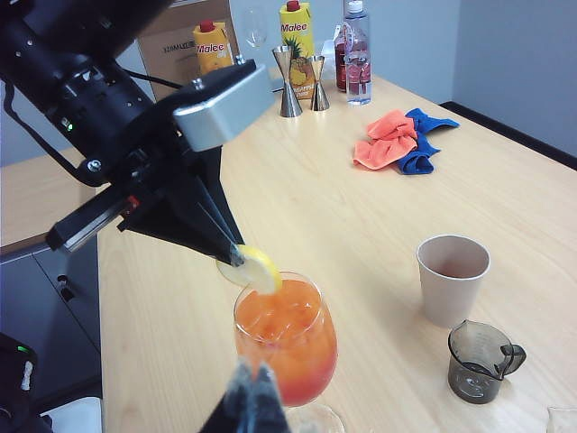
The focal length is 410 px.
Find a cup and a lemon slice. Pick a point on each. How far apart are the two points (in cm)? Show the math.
Cup: at (483, 355), depth: about 43.7 cm
Lemon slice: at (259, 272), depth: about 30.0 cm
Gap across the image: about 25.1 cm
Depth gap = 43.7 - 30.0 = 13.7 cm
Straight-line distance = sqrt(gap across the image^2 + depth gap^2) = sqrt(25.1^2 + 13.7^2) = 28.6 cm
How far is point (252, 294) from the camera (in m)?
0.311
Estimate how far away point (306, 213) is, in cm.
71.3
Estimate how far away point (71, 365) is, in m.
1.180
